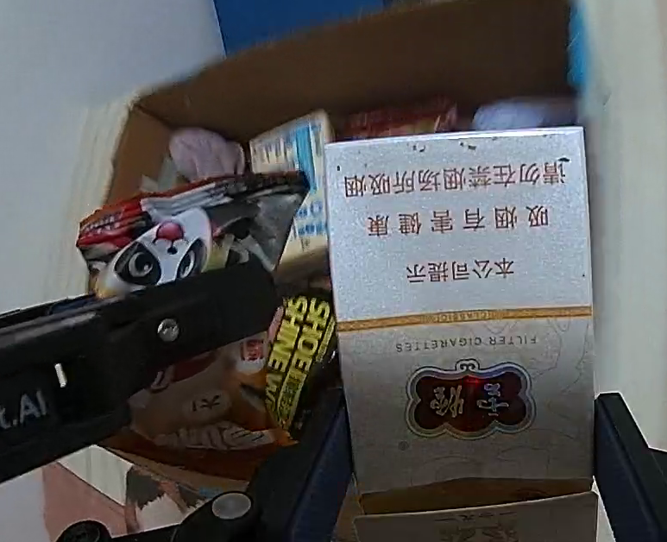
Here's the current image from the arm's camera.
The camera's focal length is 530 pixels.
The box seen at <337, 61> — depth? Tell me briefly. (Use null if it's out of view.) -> Looks like 11.6 inches.
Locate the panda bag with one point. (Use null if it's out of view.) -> <162, 241>
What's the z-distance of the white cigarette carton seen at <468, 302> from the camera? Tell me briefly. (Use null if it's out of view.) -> Roughly 4.6 inches from the viewpoint.
